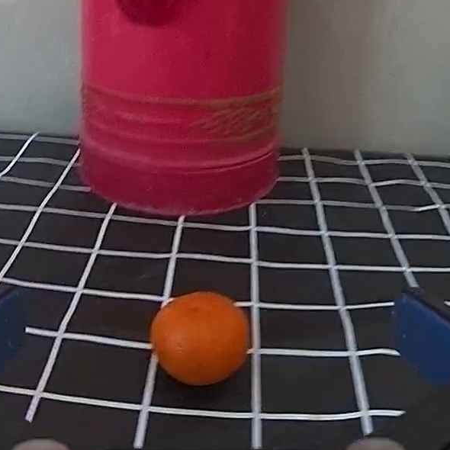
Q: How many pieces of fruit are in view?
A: There is one piece of fruit in view.
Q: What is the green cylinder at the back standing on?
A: The cylinder is pinkish red, not green, and it stands on a black surface with a grid of white lines.
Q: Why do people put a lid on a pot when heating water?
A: A lid keeps heat in, so the water boils sooner.
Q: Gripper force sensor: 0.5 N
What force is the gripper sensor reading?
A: The gripper force sensor reads 0.5 N.
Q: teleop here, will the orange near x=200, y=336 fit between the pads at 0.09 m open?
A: yes
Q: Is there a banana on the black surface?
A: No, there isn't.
